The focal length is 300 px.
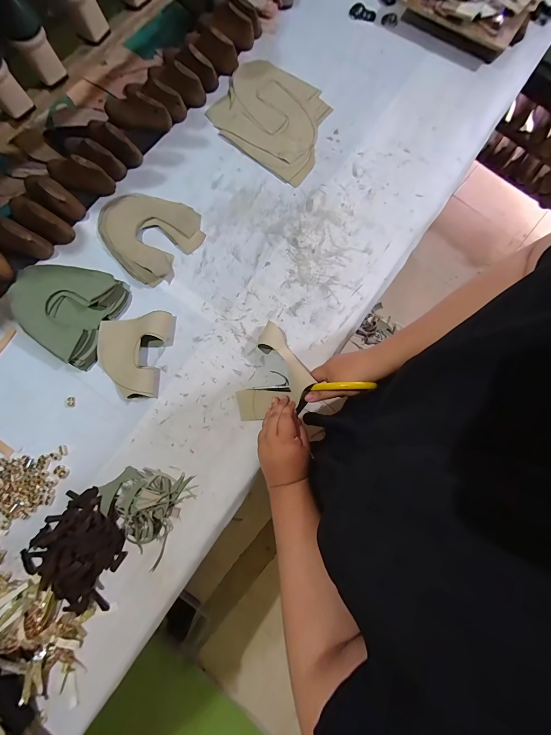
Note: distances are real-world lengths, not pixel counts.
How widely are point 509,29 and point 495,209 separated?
918mm

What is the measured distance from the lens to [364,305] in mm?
576

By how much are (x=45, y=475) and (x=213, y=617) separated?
1014 millimetres

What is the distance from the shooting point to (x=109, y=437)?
529mm

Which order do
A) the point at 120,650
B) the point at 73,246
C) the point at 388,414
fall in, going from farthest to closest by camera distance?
the point at 73,246 > the point at 120,650 > the point at 388,414

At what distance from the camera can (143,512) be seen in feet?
1.59

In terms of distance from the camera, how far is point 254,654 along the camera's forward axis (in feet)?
3.96

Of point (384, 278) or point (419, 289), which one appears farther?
point (419, 289)

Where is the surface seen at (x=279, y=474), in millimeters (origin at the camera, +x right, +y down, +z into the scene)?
(5, 158, 446)

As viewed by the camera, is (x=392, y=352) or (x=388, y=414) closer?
(x=388, y=414)

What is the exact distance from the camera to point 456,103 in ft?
2.17

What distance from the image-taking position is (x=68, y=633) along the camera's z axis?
461 mm

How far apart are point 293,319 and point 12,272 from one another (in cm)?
54.3

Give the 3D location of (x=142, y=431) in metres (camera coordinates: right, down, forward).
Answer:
(-0.234, 0.112, 0.530)

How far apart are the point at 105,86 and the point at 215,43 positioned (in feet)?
1.42

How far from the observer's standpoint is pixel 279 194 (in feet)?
2.05

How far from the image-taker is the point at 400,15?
0.69 m

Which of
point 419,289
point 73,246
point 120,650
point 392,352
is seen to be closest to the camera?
point 392,352

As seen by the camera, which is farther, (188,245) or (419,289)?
(419,289)

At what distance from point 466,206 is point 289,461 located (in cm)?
163.3

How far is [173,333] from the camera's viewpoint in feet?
1.84

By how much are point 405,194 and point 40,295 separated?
2.397 ft

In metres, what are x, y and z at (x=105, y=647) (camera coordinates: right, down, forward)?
(-0.260, 0.429, 0.462)
